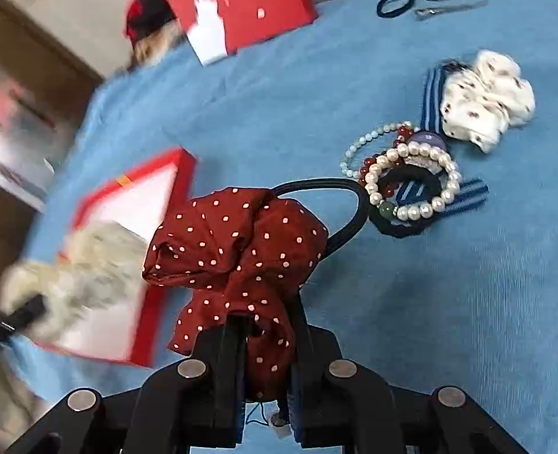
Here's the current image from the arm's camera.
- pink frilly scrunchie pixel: No pink frilly scrunchie visible.
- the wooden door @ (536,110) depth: Not visible.
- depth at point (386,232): 22 centimeters.
